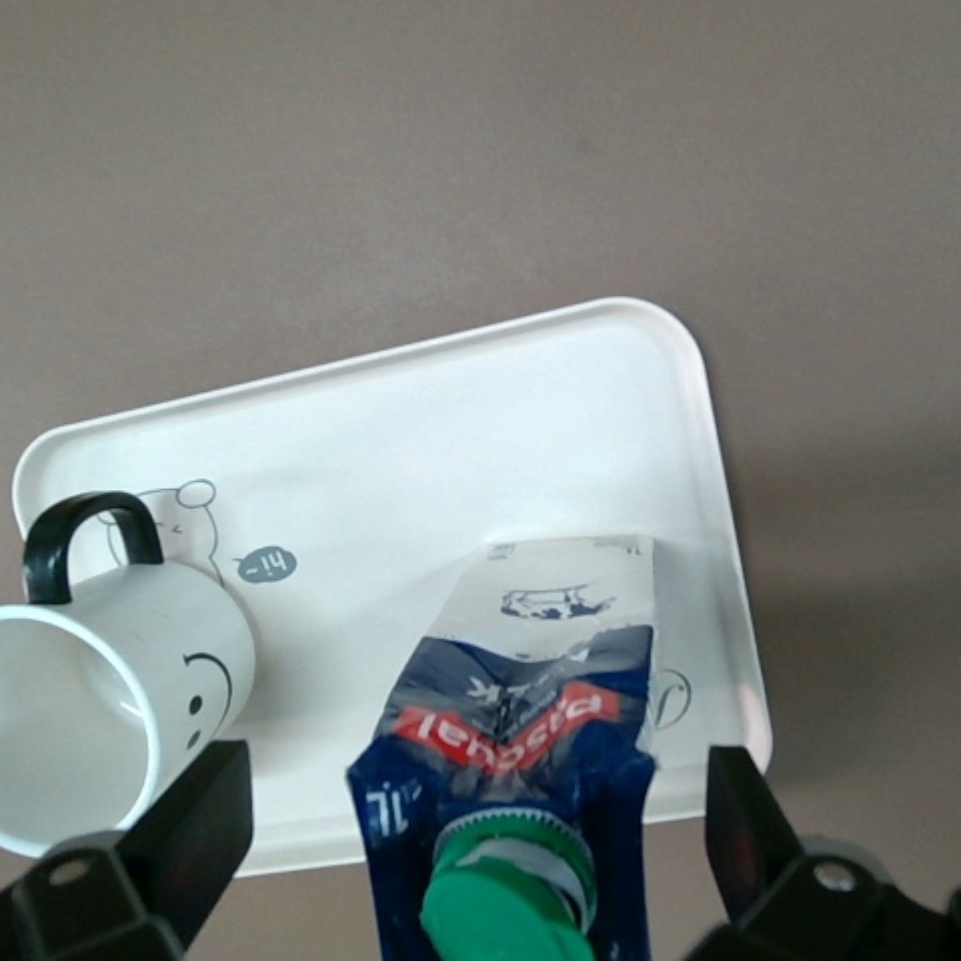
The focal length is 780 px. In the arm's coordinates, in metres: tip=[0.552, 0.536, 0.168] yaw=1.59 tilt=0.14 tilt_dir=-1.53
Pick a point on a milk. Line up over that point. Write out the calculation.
Milk: pixel (523, 743)
Going straight down, the gripper lands at: (486, 765)
Error right in the picture ~ 0.009 m
Error up in the picture ~ 0.010 m
Picture right, in the arm's axes = (cos(yaw), sin(yaw)) = (cos(1.59), sin(1.59)) = (-0.019, 1.000)
Picture up, in the arm's axes = (-sin(yaw), cos(yaw)) = (-1.000, -0.019)
Move = error right * picture right + error up * picture up = 0.009 * (-0.019, 1.000) + 0.010 * (-1.000, -0.019) = (-0.010, 0.009) m
Goal = tip + move = (0.552, 0.536) + (-0.010, 0.009) = (0.542, 0.545) m
Distance to move = sqrt((-0.010)**2 + 0.009**2) = 0.013 m
Lined up to begin with (within 0.02 m)? 0.013 < 0.02, so yes
